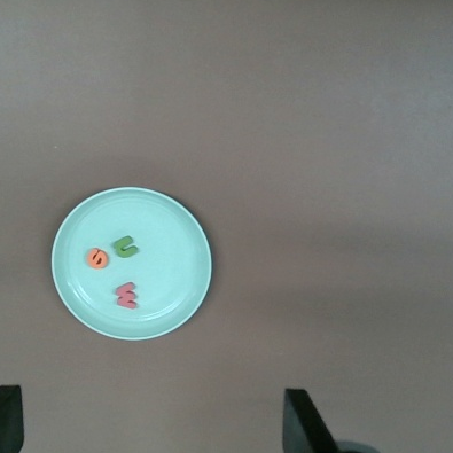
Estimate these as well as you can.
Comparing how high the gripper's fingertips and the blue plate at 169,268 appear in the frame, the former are lower.
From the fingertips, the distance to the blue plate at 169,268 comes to 41.3 centimetres.
